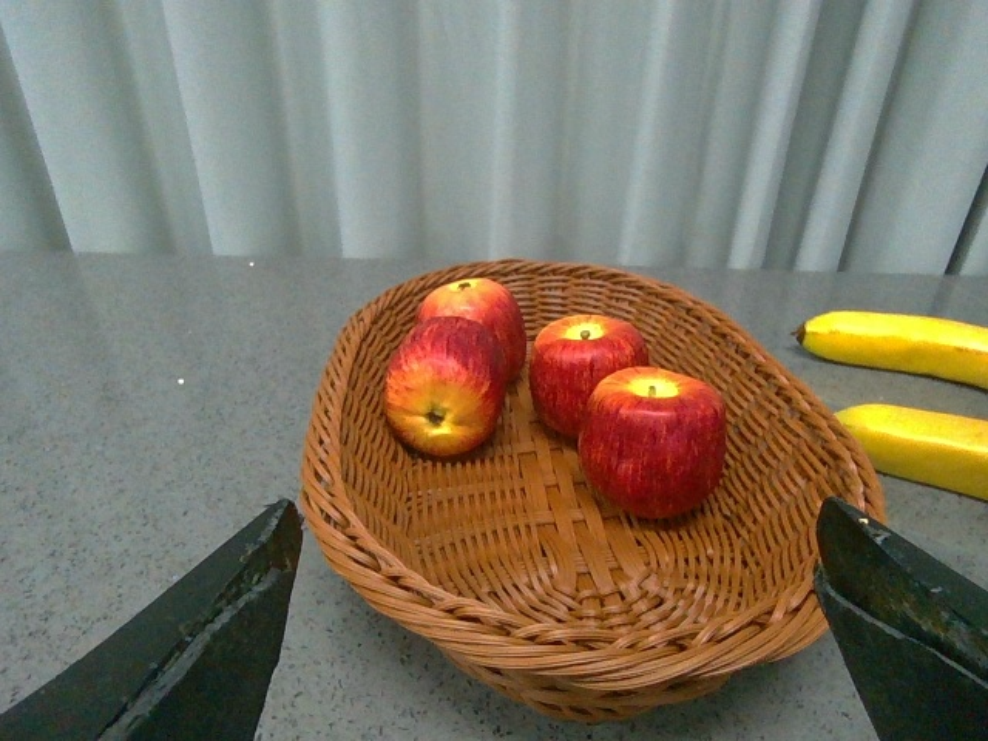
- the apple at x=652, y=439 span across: 7 cm
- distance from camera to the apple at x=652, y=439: 27 cm
